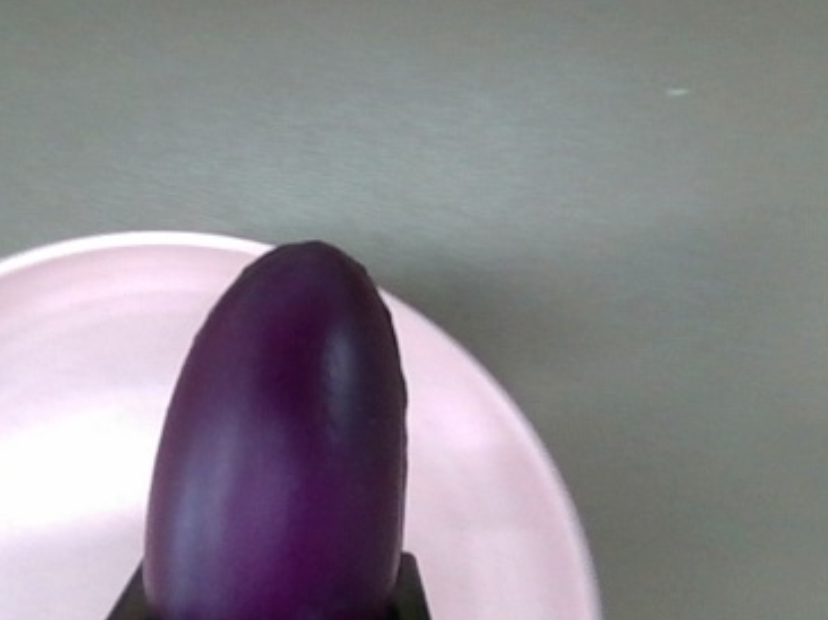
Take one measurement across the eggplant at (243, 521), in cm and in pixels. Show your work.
Actual size ~ 3.6 cm
Endpoints: (148, 515), (401, 531)
Size in pixels = sqrt((401 - 148)**2 + (531 - 515)**2) = 254 px
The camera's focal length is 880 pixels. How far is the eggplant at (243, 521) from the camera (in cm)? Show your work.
Depth = focal length * actual size / size in pixels = 880 * 3.6 / 254 = 12.5 cm
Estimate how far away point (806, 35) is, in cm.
22.5
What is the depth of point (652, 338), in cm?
22.4
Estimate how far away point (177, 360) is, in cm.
20.9
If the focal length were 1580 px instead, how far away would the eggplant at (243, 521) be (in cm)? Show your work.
Depth = focal length * actual size / size in pixels = 1580 * 3.6 / 254 = 22.4 cm
